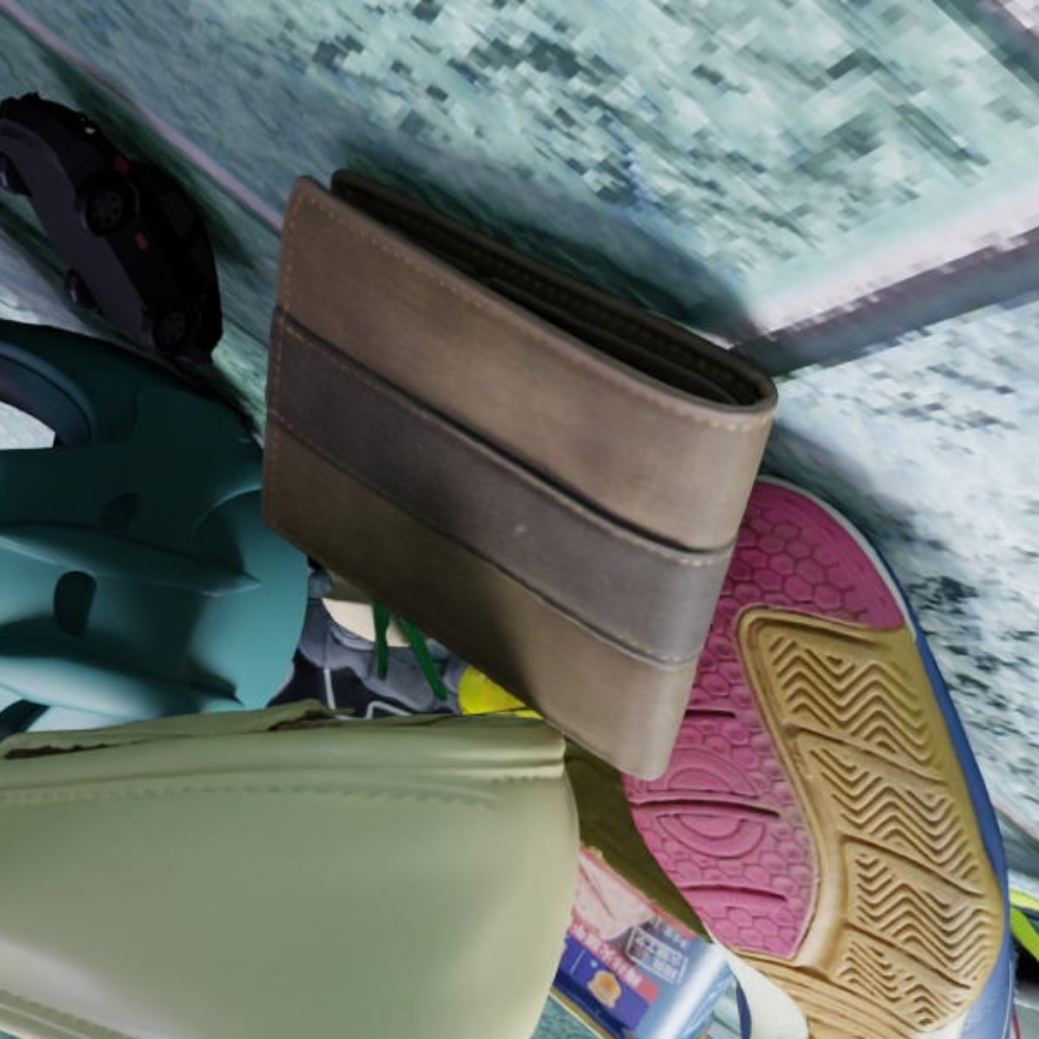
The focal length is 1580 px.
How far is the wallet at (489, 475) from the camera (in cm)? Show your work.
Edges: (270, 352), (728, 571)
Physical span ~ 11.1 cm
Span in the image = sqrt((728 - 270)**2 + (571 - 352)**2) = 508 px
Depth = focal length * physical span / span in the image = 1580 * 11.1 / 508 = 34.5 cm
